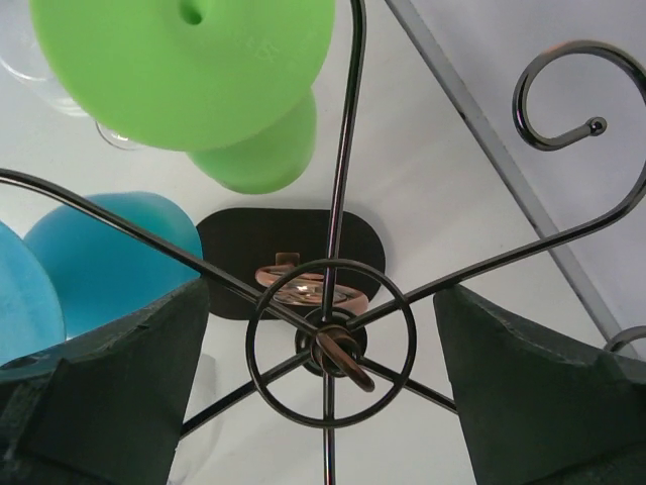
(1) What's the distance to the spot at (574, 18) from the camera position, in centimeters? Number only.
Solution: 32.8
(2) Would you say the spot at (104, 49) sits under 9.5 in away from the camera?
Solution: yes
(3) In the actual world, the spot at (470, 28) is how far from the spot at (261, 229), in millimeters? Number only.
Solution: 315
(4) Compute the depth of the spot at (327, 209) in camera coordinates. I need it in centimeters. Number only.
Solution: 43.7
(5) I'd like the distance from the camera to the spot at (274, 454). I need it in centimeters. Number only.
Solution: 44.5
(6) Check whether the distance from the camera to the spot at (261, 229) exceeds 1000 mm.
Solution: no
